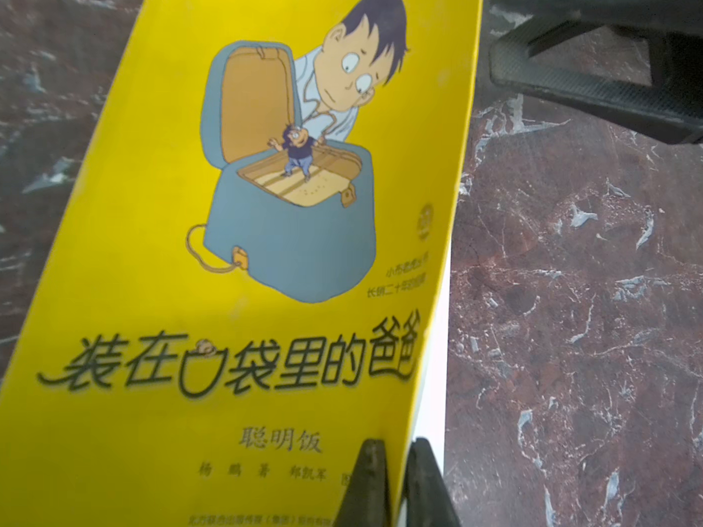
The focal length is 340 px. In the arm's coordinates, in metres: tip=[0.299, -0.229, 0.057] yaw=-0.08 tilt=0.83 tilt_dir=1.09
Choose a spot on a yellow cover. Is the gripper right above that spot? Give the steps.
Yellow cover: pixel (219, 349)
Spot straight below the gripper: (349, 426)
Error right in the image ≈ -0.050 m
Error up in the image ≈ 0.027 m
Image right, in the arm's axes = (cos(yaw), sin(yaw)) = (cos(-0.08), sin(-0.08)) = (0.997, -0.080)
Image up, in the arm's axes = (-sin(yaw), cos(yaw)) = (0.080, 0.997)
Move = error right * image right + error up * image up = -0.050 * (0.997, -0.080) + 0.027 * (0.080, 0.997) = (-0.048, 0.031) m
Target = tip + move = (0.299, -0.229) + (-0.048, 0.031) = (0.251, -0.198) m
Distance to move = sqrt((-0.048)^2 + 0.031^2) = 0.057 m
Lined up (within 0.02 m)? 0.057 >= 0.02, so no
